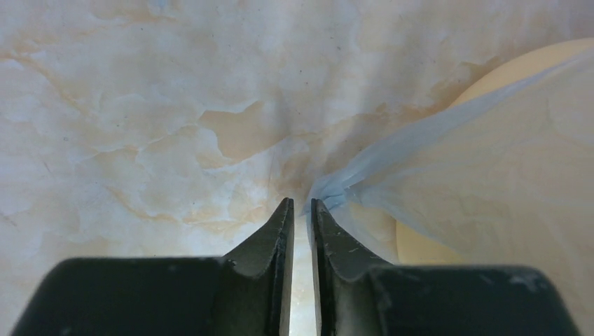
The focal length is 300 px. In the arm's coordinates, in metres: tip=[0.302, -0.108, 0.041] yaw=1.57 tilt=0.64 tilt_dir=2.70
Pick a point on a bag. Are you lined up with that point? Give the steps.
Bag: pixel (483, 161)
Going straight down, the gripper lands at: (287, 188)
Gap right in the picture ~ 0.124 m
Gap up in the picture ~ 0.010 m
Picture right, in the arm's axes = (cos(yaw), sin(yaw)) = (cos(1.57), sin(1.57)) = (0.001, 1.000)
Picture up, in the arm's axes = (-sin(yaw), cos(yaw)) = (-1.000, 0.001)
Move = gap right * picture right + gap up * picture up = 0.124 * (0.001, 1.000) + 0.010 * (-1.000, 0.001) = (-0.010, 0.124) m
New position = tip + move = (0.302, -0.108) + (-0.010, 0.124) = (0.292, 0.016) m
Length of the move = sqrt((-0.010)**2 + 0.124**2) = 0.124 m
Lined up (within 0.02 m)? 0.124 >= 0.02, so no
